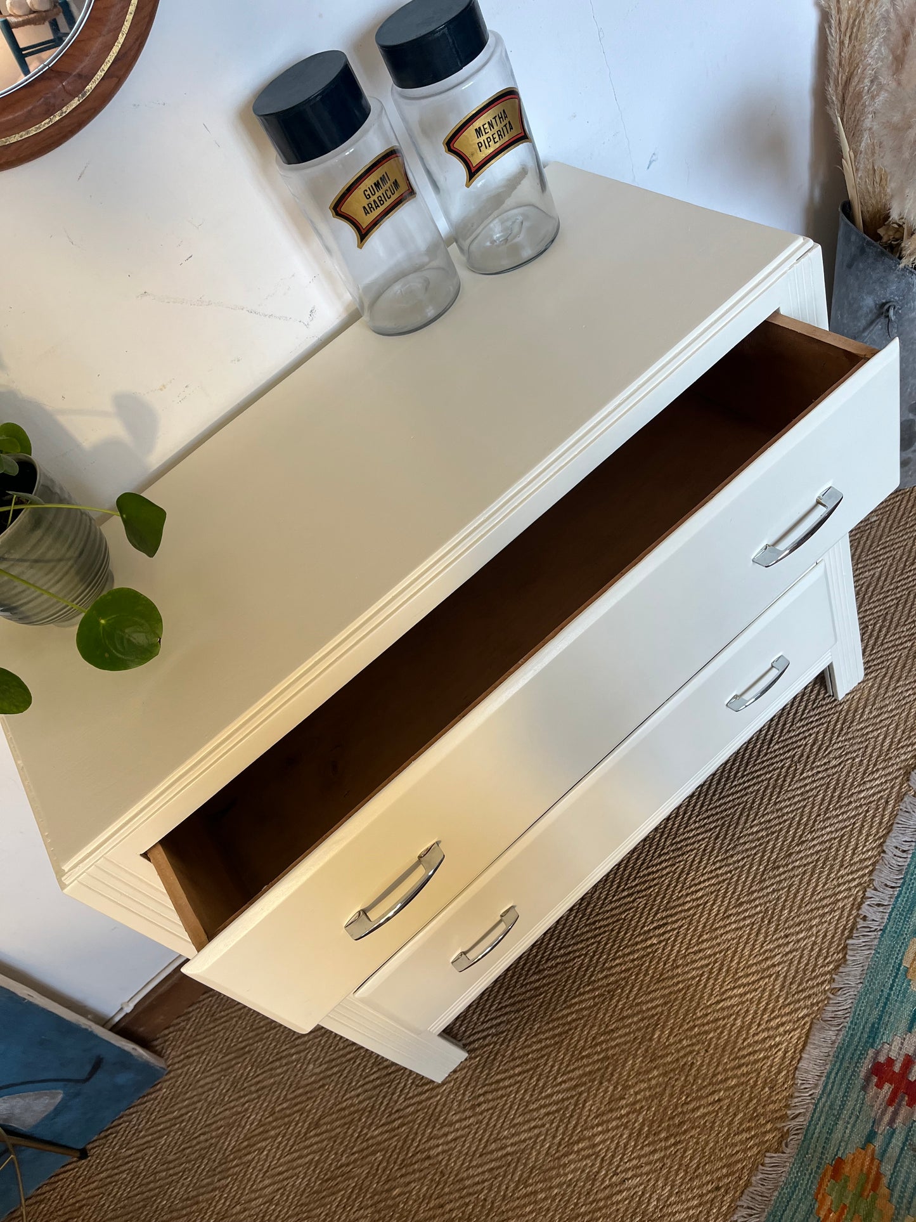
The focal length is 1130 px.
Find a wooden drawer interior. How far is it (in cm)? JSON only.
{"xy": [495, 624], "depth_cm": 104.0}
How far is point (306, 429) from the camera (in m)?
1.000
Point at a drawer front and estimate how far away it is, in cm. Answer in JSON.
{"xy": [557, 714], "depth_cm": 87.5}
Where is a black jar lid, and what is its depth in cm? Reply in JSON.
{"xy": [312, 108], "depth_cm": 88.1}
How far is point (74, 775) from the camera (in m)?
0.826
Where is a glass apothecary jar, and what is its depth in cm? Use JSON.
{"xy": [358, 193], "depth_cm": 93.5}
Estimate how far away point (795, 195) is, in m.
1.426
